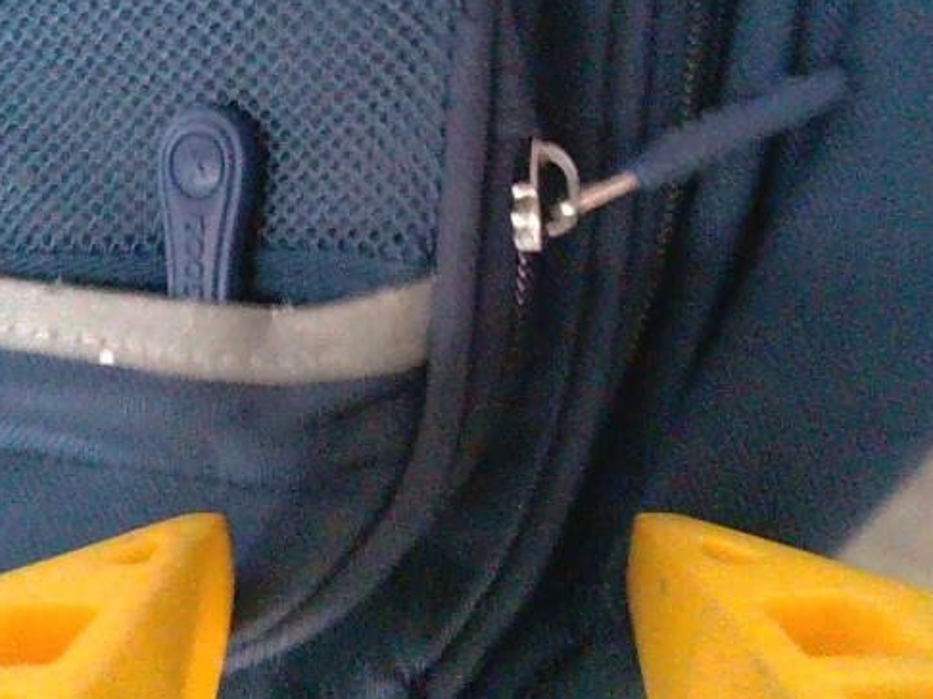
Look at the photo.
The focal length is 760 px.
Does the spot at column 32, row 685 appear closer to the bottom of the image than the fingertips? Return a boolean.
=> True
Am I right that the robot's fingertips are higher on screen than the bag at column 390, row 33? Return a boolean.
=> False
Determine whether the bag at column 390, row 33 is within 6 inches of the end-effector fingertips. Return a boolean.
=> True
